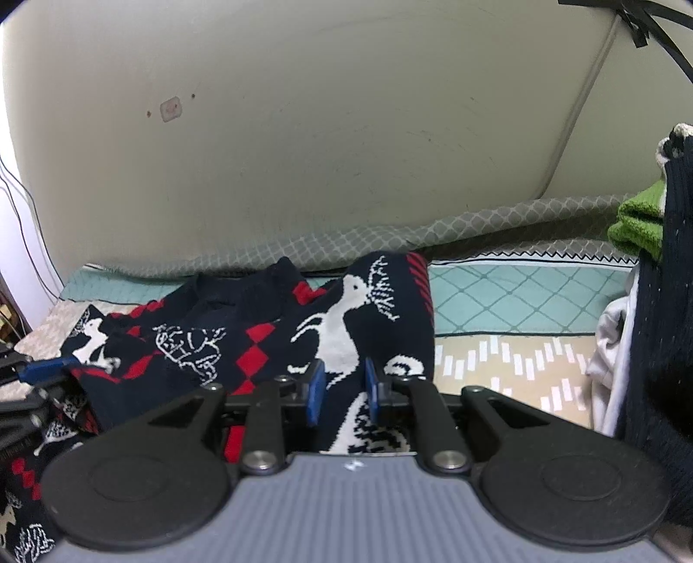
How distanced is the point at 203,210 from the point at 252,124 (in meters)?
0.137

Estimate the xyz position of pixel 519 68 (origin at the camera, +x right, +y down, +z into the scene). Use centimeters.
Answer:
(15.2, -20.4, 21.7)

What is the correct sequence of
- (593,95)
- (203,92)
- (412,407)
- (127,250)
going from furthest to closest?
(127,250) > (203,92) > (593,95) > (412,407)

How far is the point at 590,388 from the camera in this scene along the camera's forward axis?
14.2 cm

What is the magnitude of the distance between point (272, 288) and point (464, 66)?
10.61 inches

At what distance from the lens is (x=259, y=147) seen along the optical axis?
31.6cm

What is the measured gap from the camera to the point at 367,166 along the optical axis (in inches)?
12.24

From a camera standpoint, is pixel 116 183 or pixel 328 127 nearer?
pixel 328 127

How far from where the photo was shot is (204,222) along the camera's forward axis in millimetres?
387

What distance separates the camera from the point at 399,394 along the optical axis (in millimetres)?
98

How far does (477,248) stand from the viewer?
0.279 meters

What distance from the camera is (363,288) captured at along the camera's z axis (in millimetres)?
197

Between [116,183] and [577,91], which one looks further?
[116,183]

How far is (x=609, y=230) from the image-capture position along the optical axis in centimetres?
17.4

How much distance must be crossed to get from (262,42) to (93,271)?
1.671ft

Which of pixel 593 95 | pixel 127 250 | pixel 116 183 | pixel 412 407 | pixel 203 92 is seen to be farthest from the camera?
pixel 127 250

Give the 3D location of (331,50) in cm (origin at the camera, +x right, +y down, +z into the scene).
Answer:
(-2.3, -22.7, 24.3)

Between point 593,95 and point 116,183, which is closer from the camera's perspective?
point 593,95

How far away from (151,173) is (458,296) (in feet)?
1.351

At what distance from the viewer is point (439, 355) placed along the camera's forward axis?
19.5 cm

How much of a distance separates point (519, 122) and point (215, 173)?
1.115 feet

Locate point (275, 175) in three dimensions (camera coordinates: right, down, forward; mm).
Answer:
(-90, -126, 334)

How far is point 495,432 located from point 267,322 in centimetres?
19.2
